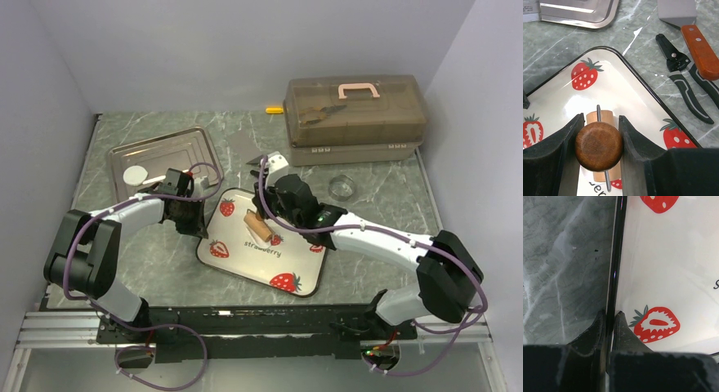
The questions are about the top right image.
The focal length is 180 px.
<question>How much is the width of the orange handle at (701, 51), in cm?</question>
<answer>The orange handle at (701, 51): about 2.8 centimeters.</answer>
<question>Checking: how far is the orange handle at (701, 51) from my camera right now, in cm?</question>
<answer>22.9 centimeters or so.</answer>
